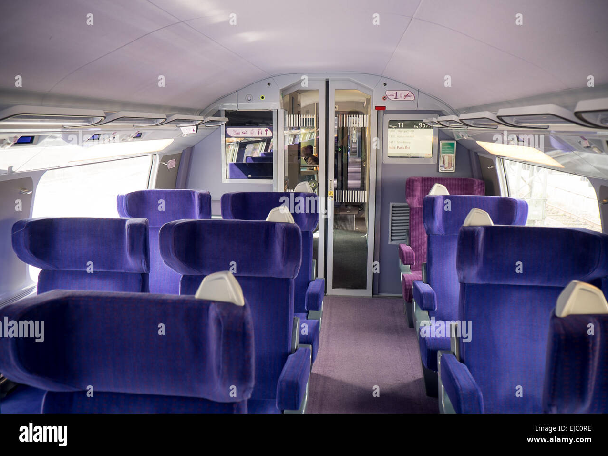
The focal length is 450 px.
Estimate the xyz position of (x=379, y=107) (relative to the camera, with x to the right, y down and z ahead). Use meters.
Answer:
(0.98, -1.57, 5.81)

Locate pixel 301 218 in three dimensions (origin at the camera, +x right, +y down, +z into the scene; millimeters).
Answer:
(-24, -80, 3818)

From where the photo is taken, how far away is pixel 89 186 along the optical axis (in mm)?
4416

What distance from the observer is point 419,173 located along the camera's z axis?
593 cm

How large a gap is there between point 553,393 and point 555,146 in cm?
206

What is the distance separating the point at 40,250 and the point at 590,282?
10.2 feet

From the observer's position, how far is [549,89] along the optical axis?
245 cm

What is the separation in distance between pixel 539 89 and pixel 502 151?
6.48 feet

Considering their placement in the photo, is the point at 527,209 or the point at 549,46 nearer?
the point at 549,46

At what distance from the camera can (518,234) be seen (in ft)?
7.74

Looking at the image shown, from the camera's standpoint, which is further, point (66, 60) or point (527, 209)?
point (527, 209)

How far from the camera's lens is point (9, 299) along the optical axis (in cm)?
321

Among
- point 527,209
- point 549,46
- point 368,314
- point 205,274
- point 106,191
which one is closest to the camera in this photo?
point 549,46

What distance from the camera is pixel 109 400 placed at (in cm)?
151

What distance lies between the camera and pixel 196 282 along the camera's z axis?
2496mm

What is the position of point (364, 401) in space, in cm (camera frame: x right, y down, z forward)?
(50, 145, 372)

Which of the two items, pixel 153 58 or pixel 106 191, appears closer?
pixel 153 58

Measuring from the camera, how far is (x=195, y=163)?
6.27m

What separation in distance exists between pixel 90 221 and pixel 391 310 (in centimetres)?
409

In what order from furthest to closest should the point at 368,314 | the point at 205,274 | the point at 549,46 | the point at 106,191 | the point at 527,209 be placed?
the point at 368,314 > the point at 106,191 > the point at 527,209 > the point at 205,274 > the point at 549,46

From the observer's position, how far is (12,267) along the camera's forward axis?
10.7ft

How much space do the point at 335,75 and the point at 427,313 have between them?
11.1 feet

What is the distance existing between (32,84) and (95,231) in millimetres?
842
